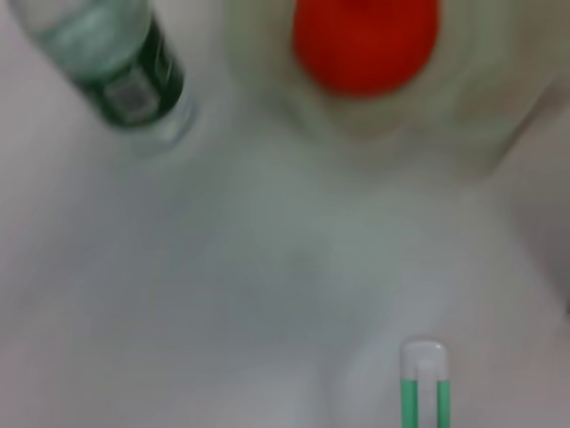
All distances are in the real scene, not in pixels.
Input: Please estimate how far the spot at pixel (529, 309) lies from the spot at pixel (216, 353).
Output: 16.9 cm
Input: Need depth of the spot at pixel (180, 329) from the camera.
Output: 30.7 cm
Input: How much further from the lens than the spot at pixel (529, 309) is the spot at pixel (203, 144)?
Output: 5.7 cm
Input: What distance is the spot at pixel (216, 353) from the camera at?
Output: 30.0 cm
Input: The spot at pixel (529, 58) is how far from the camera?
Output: 32.8 cm
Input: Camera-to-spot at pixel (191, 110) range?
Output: 34.7 cm
